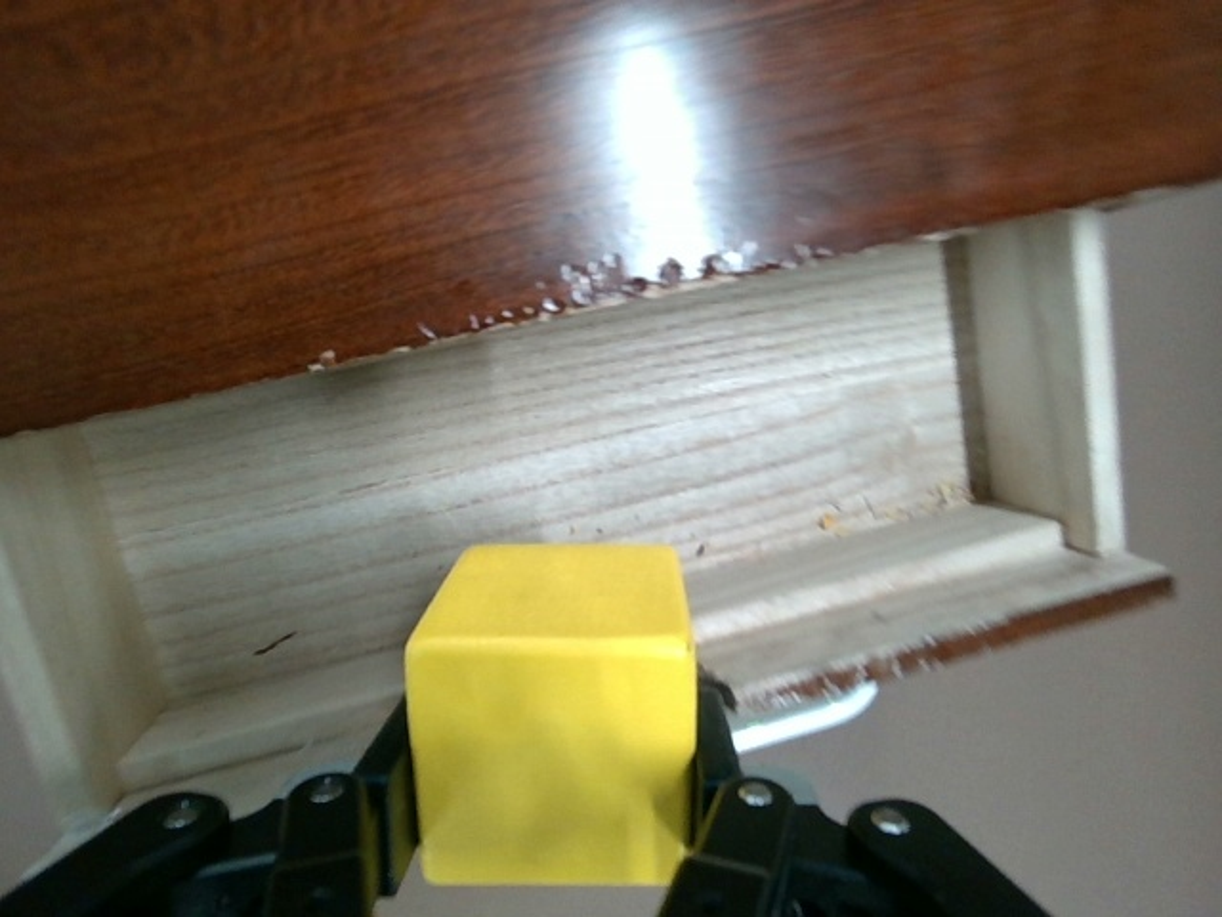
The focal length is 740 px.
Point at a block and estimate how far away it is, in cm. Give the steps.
Pixel: (548, 650)
Opposite edges: (409, 714), (695, 714)
Size in pixels = 695 - 409 = 286 px
Actual size ≈ 4.9 cm
Depth = focal length · actual size / size in pixels = 740 · 4.9 / 286 = 12.7 cm
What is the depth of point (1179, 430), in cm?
37.9
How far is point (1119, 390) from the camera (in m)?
0.36
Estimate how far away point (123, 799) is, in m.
0.21
